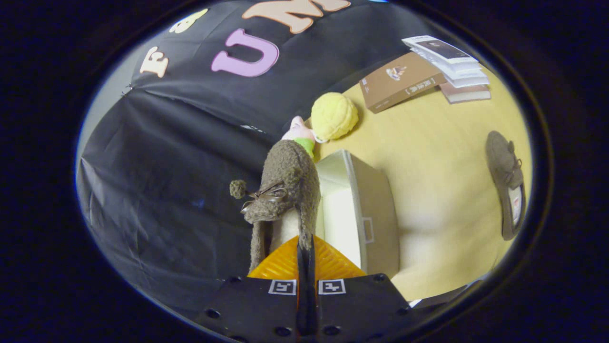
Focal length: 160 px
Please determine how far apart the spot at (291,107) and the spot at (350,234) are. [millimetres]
roughly 775 millimeters

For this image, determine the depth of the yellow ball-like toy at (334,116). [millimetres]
roughly 408 millimeters

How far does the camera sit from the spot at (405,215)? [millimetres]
roughly 270 millimeters

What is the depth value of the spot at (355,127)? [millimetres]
roughly 454 millimeters

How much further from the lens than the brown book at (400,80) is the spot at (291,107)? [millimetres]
roughly 506 millimeters

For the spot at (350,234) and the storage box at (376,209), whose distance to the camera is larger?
the spot at (350,234)

